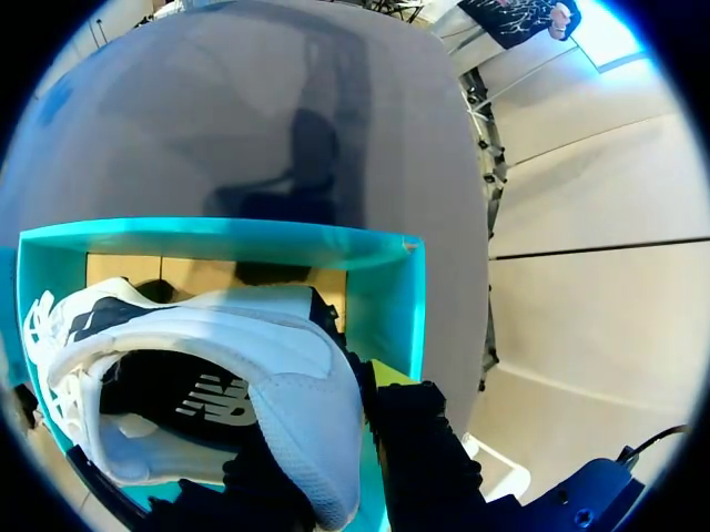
Query: How much larger is the depth of the surface at (508, 196) than that of the surface at (398, 278)?
[A] 503 cm
[B] 179 cm
[C] 107 cm
[D] 300 cm
Result: [C]
Query: Along the optical axis, what's the offset from the shoebox at (402, 311) to the surface at (445, 314)?
[A] 6 cm
[B] 10 cm
[C] 27 cm
[D] 17 cm
Result: [D]
Query: In terms of depth, which comes first from the camera: the surface at (495, 371) or the surface at (200, 161)?
[A] the surface at (200, 161)
[B] the surface at (495, 371)
Result: [A]
Query: I'm trying to tell which is farther from the camera, the surface at (193, 339) or the surface at (513, 142).
[A] the surface at (193, 339)
[B] the surface at (513, 142)
Result: [B]
Query: Measure the shoebox at (402, 311) to the surface at (398, 278), straight line. Roughly is fine.
Result: 2 cm
Query: Determine the distance from the surface at (495, 371) to the surface at (445, 314).
[A] 191 cm
[B] 88 cm
[C] 282 cm
[D] 130 cm
Result: [D]
